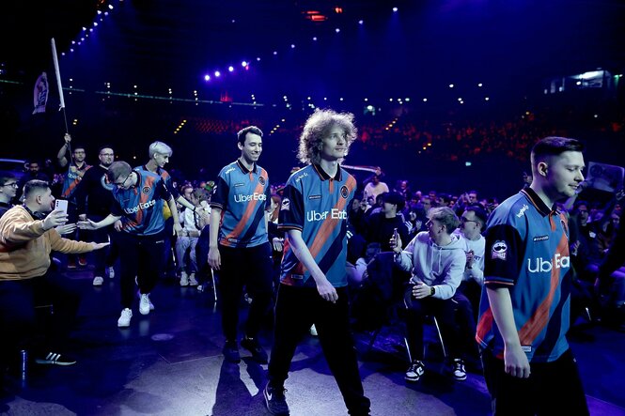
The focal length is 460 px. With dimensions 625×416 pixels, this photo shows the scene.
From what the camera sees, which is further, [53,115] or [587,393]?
[53,115]

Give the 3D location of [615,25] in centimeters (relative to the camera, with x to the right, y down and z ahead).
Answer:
(1115, -672, 1695)

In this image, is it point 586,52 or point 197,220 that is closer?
point 197,220

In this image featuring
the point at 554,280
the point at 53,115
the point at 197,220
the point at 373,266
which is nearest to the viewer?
the point at 554,280

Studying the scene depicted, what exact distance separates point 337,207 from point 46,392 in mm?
2892

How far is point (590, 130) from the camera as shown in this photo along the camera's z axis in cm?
1769

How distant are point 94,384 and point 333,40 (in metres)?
22.9

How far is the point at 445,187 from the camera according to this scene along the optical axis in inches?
799

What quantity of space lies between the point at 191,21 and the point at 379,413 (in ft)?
68.8

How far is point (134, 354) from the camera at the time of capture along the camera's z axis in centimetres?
462

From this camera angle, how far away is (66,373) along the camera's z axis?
4.14 metres

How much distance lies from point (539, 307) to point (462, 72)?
879 inches

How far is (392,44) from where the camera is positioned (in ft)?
73.0

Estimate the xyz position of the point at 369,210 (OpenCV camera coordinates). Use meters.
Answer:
(1.06, 0.05, 8.50)

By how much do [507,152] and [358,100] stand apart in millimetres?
9005

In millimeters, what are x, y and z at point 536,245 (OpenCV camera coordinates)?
(988, 166, 2033)

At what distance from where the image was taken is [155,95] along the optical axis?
85.0 feet

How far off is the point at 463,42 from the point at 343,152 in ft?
68.9

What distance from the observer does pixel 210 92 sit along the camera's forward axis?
27656 millimetres

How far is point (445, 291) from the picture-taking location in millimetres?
4215

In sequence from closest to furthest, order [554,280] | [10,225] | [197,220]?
[554,280] → [10,225] → [197,220]

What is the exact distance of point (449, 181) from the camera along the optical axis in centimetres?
2038

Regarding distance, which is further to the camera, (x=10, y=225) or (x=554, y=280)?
(x=10, y=225)
